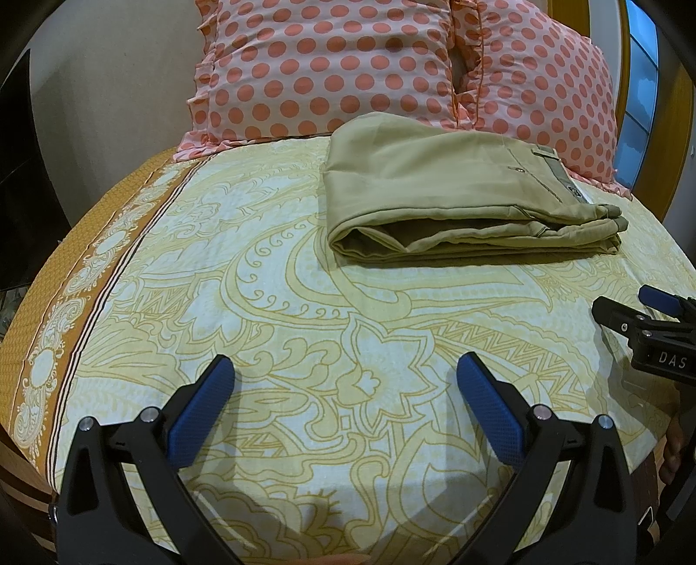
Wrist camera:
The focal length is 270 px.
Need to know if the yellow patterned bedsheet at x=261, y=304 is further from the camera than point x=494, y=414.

yep

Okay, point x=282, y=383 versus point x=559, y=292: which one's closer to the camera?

point x=282, y=383

